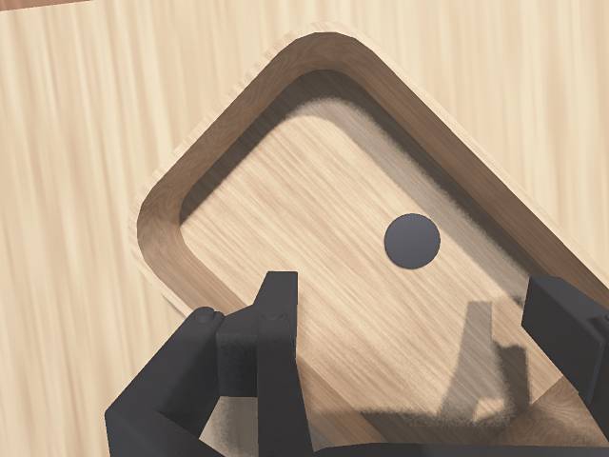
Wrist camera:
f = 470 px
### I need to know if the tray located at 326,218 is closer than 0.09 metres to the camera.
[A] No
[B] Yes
[A]

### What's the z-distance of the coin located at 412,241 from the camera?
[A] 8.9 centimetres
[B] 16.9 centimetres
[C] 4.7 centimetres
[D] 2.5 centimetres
[B]

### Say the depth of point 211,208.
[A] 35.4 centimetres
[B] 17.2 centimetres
[B]

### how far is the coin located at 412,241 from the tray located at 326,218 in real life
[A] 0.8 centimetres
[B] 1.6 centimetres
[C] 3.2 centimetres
[C]

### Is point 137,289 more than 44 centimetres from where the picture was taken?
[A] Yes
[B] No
[B]

